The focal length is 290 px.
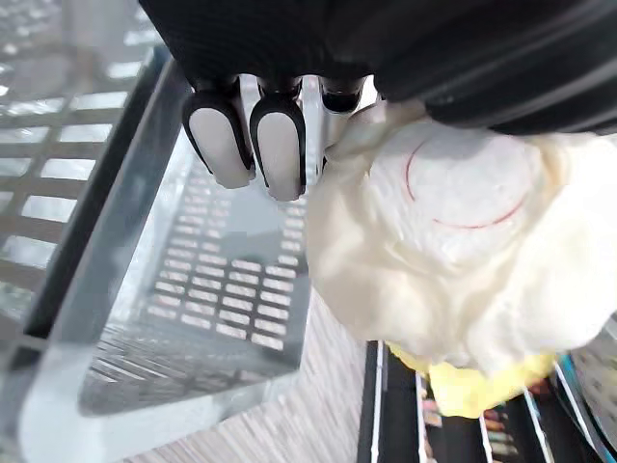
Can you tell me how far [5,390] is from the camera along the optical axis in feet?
0.26

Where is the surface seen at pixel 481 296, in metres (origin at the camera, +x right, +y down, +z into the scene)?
(0.042, 0.014, 0.075)

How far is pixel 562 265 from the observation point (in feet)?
0.24

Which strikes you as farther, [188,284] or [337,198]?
[188,284]

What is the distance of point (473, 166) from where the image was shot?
0.07 metres

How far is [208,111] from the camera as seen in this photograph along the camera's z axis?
0.274ft

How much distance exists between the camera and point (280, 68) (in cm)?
7.0

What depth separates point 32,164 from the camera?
137 mm

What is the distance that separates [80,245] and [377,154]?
0.10m

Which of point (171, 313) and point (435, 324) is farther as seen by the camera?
point (171, 313)

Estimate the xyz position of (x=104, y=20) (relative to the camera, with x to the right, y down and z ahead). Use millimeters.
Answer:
(-108, -112, 147)

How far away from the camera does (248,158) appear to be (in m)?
0.10

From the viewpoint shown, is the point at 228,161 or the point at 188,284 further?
the point at 188,284

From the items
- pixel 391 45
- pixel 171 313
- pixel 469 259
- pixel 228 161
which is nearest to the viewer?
pixel 391 45

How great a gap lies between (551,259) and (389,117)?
0.06 metres

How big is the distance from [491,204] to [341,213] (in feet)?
0.12

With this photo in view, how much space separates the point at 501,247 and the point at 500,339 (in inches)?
1.01

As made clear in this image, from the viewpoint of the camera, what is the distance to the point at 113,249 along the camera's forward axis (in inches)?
4.22

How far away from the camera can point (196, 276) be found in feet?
1.09

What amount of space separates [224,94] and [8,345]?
99mm

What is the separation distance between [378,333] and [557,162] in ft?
0.20

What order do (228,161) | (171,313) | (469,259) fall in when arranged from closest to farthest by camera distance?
(469,259) → (228,161) → (171,313)

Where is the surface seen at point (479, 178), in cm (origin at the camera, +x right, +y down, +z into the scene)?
(3.9, -1.5, 7.1)
